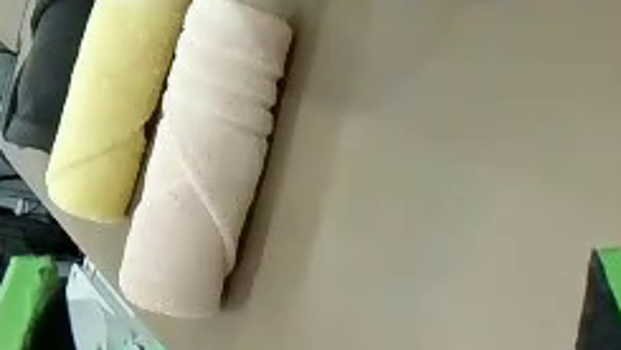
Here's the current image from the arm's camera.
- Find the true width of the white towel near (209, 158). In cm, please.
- Around 7.2 cm across.
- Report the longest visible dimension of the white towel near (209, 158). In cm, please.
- Looks like 20.8 cm.
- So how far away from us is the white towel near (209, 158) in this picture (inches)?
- Around 22.8 in.
